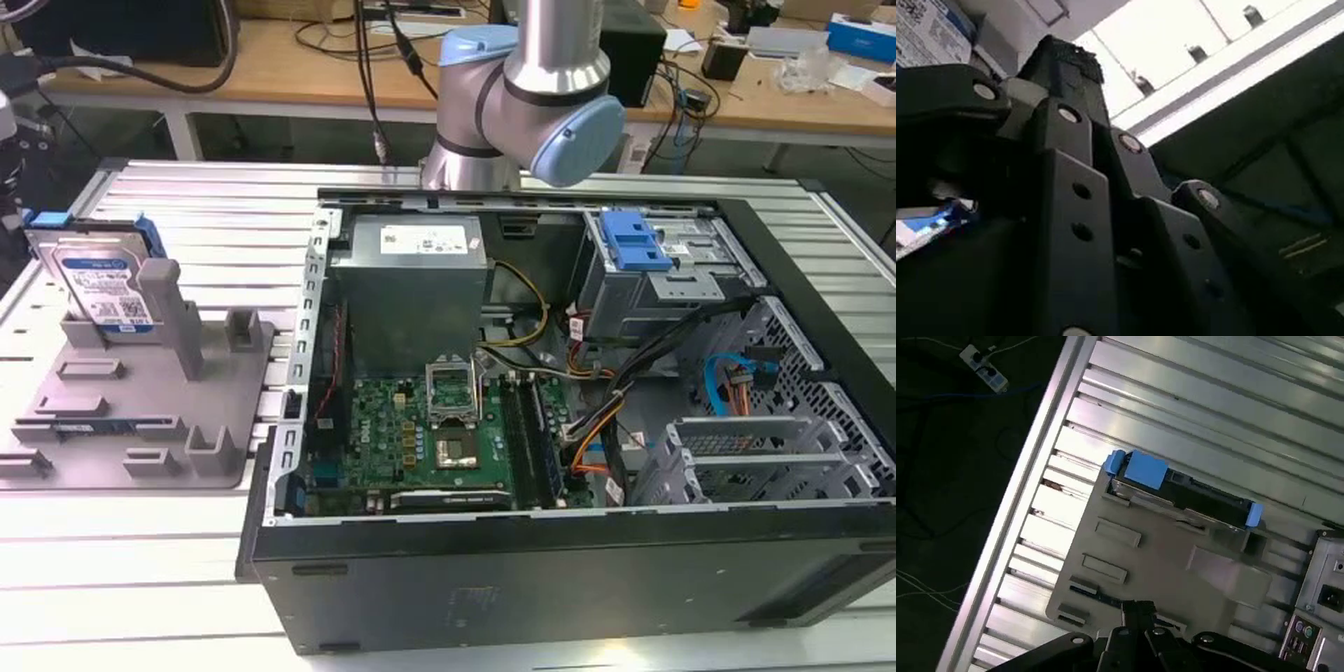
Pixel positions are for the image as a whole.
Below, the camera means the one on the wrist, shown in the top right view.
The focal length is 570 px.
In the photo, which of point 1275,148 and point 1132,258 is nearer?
point 1132,258

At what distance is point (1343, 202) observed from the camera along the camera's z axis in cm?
154.4

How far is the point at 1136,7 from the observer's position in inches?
13.42

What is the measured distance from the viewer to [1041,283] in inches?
2.81

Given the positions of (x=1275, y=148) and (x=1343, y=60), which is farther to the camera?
(x=1275, y=148)

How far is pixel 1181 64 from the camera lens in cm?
37.0

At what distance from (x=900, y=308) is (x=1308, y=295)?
7.5 cm

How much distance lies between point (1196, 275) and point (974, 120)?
1.87 inches

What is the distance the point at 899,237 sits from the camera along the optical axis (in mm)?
439

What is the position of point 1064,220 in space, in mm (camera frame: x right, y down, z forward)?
(-8, 8, 84)

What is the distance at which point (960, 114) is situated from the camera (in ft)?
0.329

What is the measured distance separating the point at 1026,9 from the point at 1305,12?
0.558ft

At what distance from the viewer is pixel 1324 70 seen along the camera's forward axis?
1.343m

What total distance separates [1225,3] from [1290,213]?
1005mm

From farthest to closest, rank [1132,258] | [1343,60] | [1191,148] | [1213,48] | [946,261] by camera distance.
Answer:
[1191,148] → [1343,60] → [1213,48] → [1132,258] → [946,261]

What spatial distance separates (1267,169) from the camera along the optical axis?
4.861 feet

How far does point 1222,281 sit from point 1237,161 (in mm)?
1404

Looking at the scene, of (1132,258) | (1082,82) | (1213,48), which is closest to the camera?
(1132,258)

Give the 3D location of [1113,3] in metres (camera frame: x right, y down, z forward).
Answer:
(-0.004, -0.097, 0.328)

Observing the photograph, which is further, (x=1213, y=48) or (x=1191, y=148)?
(x=1191, y=148)

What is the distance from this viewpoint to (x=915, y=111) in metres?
0.092

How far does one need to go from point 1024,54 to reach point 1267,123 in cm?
115.3

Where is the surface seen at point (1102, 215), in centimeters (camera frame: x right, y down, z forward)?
(-0.3, 0.7, 9.1)
